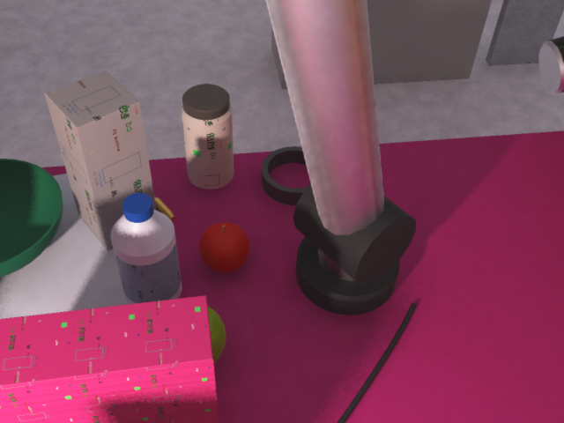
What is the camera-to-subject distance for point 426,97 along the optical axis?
7.683 feet

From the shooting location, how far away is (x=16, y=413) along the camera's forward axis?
51.7cm

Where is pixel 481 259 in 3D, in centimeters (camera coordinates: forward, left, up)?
(81.2, -25.0, -6.0)

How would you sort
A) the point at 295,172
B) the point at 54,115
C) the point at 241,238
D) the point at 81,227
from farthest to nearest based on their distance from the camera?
the point at 295,172 > the point at 81,227 > the point at 241,238 > the point at 54,115

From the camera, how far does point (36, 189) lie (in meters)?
0.829

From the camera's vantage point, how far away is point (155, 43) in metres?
2.526

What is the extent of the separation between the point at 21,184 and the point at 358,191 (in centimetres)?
46.4

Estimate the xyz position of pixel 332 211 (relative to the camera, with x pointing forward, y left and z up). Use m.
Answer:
(0.642, -0.050, 0.000)

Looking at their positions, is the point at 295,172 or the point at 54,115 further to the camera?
the point at 295,172

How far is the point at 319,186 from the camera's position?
2.028 feet

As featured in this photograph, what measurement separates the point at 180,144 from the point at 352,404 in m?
1.565

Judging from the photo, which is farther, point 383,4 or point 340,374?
point 383,4

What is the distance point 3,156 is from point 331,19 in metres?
1.856

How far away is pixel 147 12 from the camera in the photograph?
268.3cm

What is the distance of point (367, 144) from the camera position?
564 millimetres

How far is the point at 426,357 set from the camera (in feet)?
2.340

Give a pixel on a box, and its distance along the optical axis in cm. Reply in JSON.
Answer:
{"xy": [100, 149], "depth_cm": 69.5}

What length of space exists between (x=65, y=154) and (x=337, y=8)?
1.405 ft
